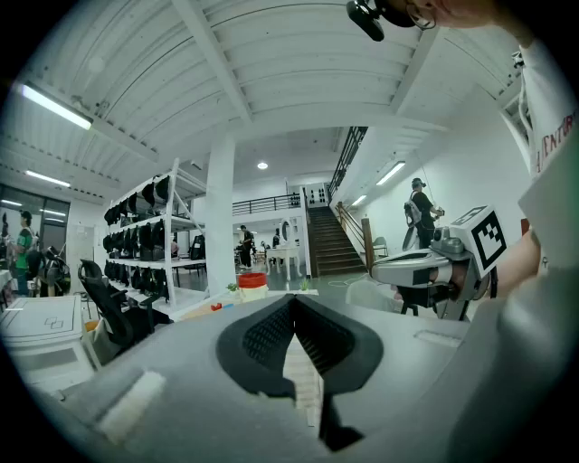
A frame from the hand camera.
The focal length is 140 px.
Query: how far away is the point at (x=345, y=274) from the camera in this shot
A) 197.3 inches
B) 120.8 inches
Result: B) 120.8 inches
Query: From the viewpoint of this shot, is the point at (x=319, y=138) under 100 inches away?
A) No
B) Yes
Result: A) No
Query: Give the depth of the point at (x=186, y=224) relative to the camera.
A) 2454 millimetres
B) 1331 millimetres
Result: B) 1331 millimetres
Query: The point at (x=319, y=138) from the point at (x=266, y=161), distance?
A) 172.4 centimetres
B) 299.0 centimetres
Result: B) 299.0 centimetres
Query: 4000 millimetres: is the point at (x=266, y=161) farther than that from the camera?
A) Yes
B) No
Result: A) Yes
